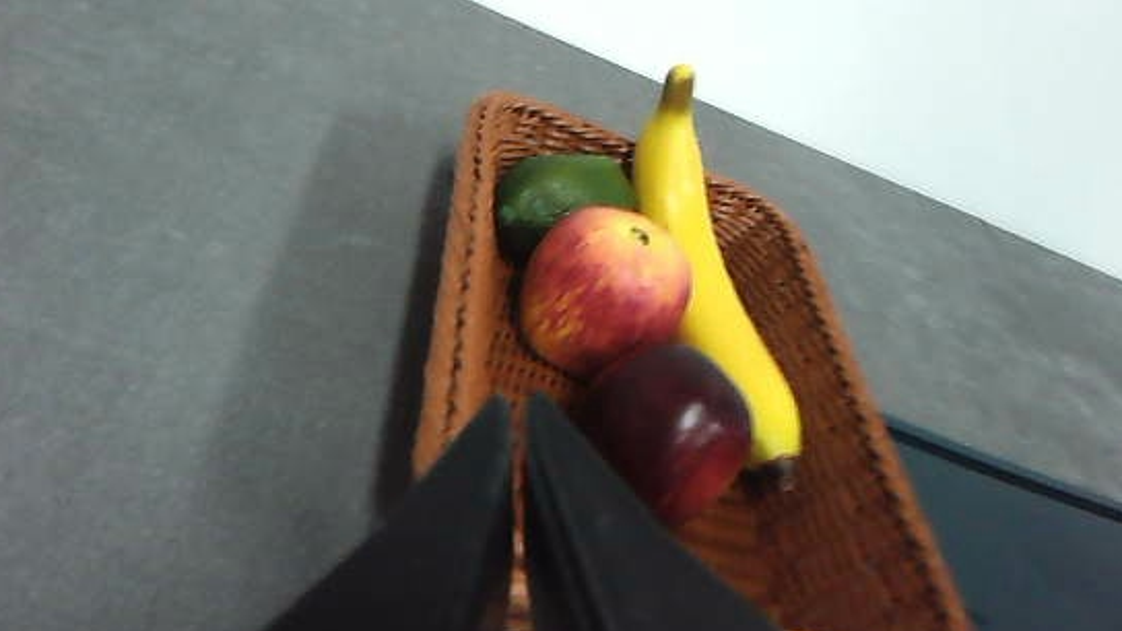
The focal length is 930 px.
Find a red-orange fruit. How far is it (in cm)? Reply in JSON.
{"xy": [603, 289], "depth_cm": 37.4}
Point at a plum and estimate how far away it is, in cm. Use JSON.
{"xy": [673, 427], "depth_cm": 32.6}
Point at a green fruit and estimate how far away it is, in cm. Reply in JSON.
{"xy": [555, 196], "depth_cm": 43.2}
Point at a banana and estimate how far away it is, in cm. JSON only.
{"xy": [708, 258], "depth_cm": 44.7}
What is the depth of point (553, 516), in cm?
9.2
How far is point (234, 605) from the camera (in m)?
0.275
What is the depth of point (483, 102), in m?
0.466
